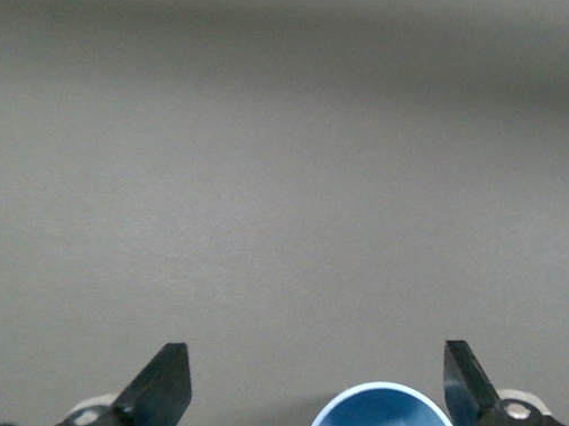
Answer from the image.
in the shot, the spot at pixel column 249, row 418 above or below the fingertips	below
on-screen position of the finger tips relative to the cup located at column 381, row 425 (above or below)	above
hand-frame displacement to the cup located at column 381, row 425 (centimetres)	3 right / 10 down / 12 forward
